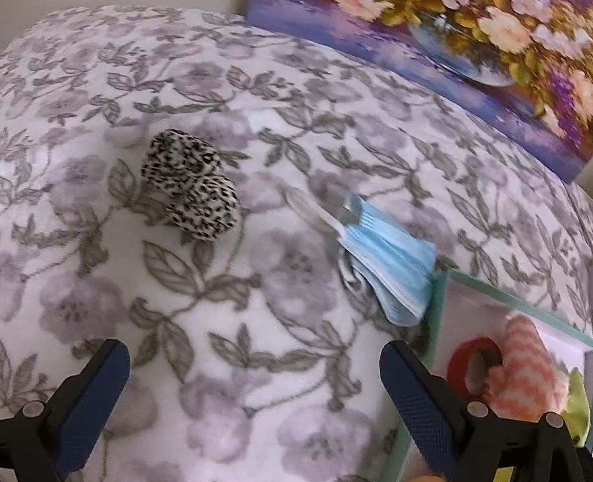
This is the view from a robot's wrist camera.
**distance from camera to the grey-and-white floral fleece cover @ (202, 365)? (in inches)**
7.6 inches.

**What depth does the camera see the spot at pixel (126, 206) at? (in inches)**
9.2 inches.

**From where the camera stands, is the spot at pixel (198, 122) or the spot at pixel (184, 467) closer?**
The spot at pixel (184, 467).

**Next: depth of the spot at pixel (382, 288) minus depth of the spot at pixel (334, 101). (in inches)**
-4.6 inches.

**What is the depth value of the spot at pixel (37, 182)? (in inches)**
8.9 inches.

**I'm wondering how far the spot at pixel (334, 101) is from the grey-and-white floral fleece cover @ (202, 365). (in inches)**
11.9 inches.

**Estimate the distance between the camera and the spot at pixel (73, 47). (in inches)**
13.3 inches.

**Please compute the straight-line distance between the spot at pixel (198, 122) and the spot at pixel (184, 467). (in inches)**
11.3 inches.

